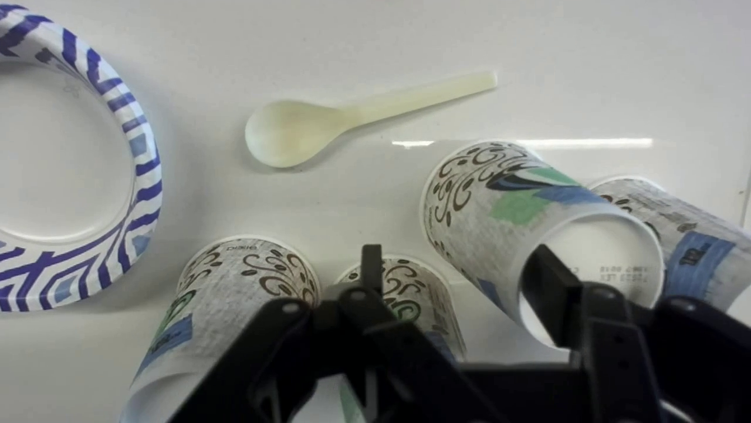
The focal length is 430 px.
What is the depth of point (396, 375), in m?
0.085
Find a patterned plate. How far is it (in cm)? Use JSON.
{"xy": [53, 274], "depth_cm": 23.3}
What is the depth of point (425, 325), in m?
0.218
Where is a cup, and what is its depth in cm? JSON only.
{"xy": [246, 272], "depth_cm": 22.9}
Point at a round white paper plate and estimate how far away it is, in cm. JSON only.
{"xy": [79, 160], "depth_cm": 23.8}
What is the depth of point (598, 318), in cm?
10.7
